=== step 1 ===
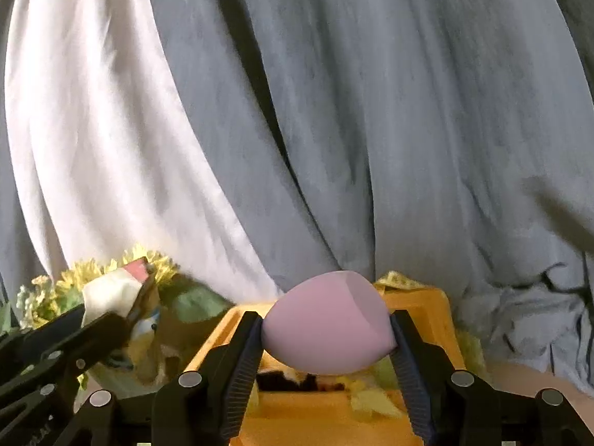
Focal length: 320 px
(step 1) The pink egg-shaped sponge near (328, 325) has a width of 47 millimeters.
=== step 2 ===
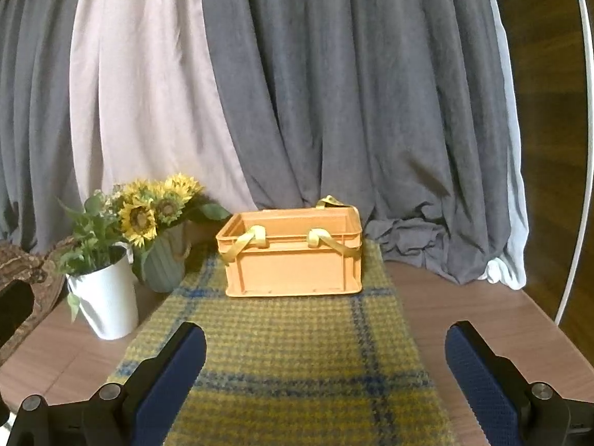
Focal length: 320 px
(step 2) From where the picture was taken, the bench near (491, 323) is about 542 millimeters away.
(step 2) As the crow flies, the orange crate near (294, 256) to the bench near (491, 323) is 415 millimeters.
